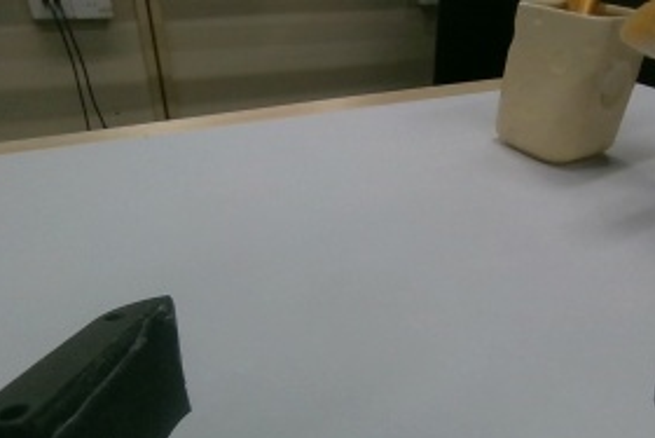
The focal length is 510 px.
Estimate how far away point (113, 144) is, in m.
0.391
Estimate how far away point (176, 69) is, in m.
1.416
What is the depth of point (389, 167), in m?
0.387
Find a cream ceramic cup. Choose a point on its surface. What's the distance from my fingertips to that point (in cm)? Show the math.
Where the fingertips would meet: at (413, 315), depth ≈ 11.4 cm
Cream ceramic cup: at (571, 71), depth ≈ 36.4 cm
Ahead = object depth − fingertip depth = 36.4 − 11.4 = 25.0 cm
Right of the fingertips ≈ 13.6 cm
Down from the fingertips ≈ -15.9 cm
Distance = √(ahead² + right² + down²) = √(25.0² + 13.6² + (-15.9)²) = 32.6 cm
